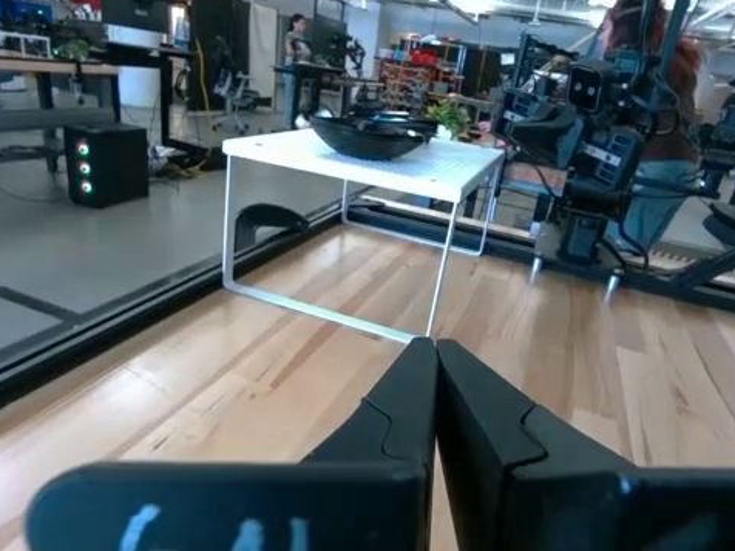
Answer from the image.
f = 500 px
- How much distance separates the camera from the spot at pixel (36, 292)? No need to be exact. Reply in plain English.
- The range from the camera to the spot at pixel (36, 292) is 225 cm.
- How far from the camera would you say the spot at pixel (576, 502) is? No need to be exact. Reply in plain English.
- The z-distance from the camera to the spot at pixel (576, 502) is 4 cm.
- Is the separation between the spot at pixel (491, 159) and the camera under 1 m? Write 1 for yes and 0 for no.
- 1
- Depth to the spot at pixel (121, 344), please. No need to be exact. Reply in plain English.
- The range from the camera to the spot at pixel (121, 344) is 42 cm.
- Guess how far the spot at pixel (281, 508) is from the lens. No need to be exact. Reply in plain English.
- The z-distance from the camera to the spot at pixel (281, 508) is 3 cm.
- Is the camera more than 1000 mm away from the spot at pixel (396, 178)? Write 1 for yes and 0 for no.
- 0
